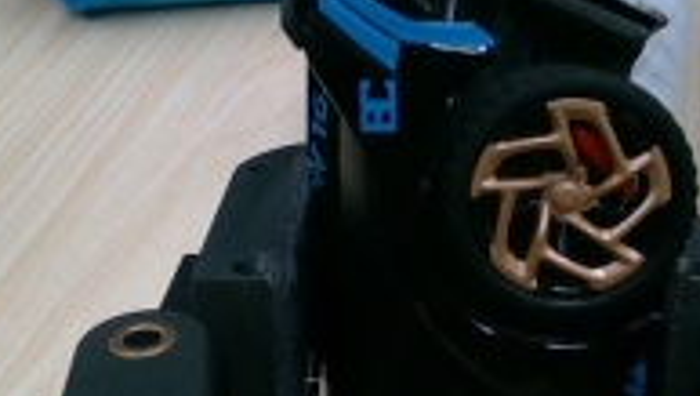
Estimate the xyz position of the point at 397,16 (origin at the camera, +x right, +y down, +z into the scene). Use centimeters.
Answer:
(0.4, -1.7, 7.4)

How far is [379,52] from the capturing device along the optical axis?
72 millimetres

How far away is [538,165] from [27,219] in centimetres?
20.6

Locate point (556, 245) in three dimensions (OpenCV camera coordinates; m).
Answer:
(0.019, 0.004, 0.073)

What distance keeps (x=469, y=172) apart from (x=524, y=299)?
13 mm

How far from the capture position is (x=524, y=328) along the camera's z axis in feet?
0.24

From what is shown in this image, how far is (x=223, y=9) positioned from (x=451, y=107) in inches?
9.78

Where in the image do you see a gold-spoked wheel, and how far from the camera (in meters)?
[571,198], 0.071 meters

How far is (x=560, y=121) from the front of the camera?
0.07m

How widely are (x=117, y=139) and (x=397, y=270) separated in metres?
0.20

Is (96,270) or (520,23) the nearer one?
(520,23)

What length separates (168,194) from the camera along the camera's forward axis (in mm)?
243

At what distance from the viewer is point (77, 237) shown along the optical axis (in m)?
0.23

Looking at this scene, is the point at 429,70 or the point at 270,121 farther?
the point at 270,121

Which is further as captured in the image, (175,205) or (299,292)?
(175,205)

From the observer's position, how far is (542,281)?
73mm

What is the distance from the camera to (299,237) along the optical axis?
84 mm

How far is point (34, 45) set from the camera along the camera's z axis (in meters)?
0.30
